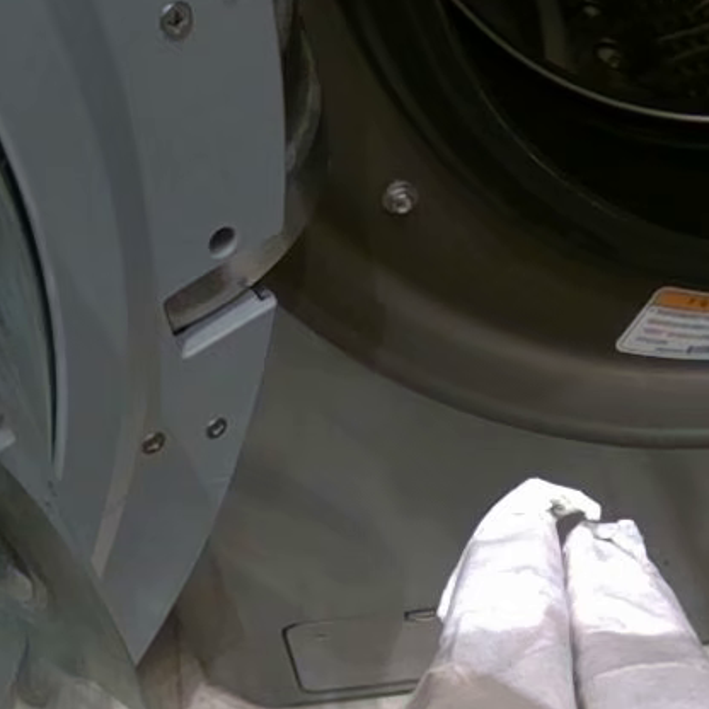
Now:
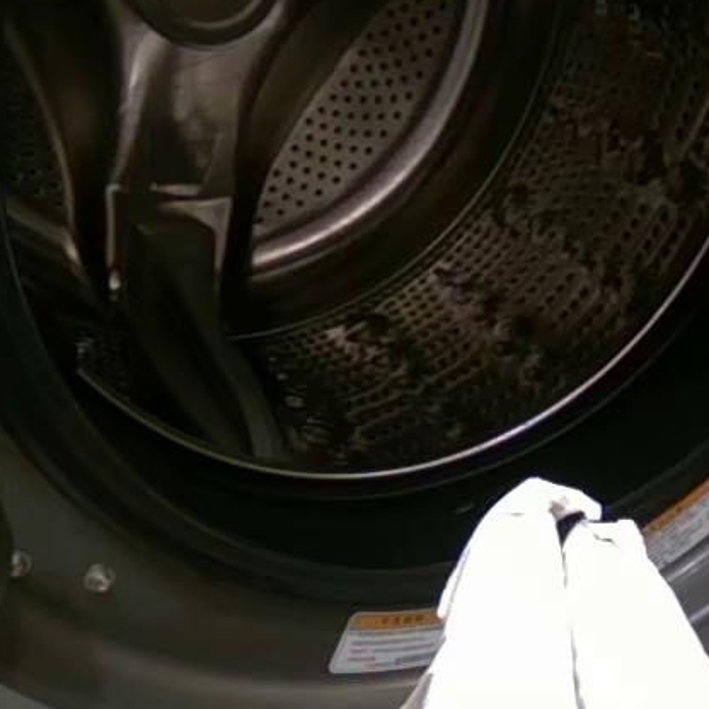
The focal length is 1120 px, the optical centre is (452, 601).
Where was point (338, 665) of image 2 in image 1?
[626, 343]
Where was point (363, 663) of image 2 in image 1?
[653, 346]
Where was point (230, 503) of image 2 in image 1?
[555, 129]
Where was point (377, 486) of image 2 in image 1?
[707, 135]
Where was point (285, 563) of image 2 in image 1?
[608, 215]
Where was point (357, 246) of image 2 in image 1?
out of view
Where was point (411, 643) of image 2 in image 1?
out of view
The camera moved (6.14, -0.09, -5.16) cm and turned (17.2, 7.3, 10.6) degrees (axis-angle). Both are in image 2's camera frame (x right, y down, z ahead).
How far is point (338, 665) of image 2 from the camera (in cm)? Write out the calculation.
Same point in image 1: (626, 343)
Lens distortion: small
Corrected for the turn = (626, 343) rotated by (-17.2, -7.3, -10.6) degrees = (461, 670)
Parallax in x = 461 − 338 = 123 px
Pixels from centre = 461 − 452 = 9 px
Depth = (focal length × move right − pixels from centre × move ahead) / parallax = (1120 × 6.14 − 9 × (-5.16)) / 123 = (6876.8 − (-46.44)) / 123 = 6923.24 / 123 = 56.3 cm
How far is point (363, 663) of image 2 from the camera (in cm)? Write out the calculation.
Same point in image 1: (653, 346)
Lens distortion: small
Corrected for the turn = (653, 346) rotated by (-17.2, -7.3, -10.6) degrees = (487, 668)
Parallax in x = 487 − 363 = 124 px
Pixels from centre = 487 − 452 = 35 px
Depth = (focal length × move right − pixels from centre × move ahead) / parallax = (1120 × 6.14 − 35 × (-5.16)) / 124 = (6876.8 − (-180.6)) / 124 = 7057.4 / 124 = 56.9 cm
